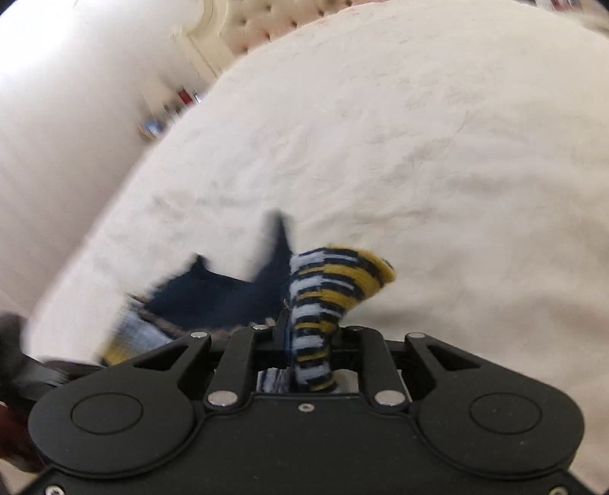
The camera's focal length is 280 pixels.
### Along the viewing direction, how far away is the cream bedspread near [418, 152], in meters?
0.295 meters.

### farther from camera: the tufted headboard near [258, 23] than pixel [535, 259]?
Yep.

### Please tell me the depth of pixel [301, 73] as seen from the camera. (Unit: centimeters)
73.9 centimeters.

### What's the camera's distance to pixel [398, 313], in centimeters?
20.1 centimeters.

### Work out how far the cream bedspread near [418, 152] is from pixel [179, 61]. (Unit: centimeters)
175.0 centimeters.

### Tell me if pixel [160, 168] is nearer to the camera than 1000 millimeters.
Yep.

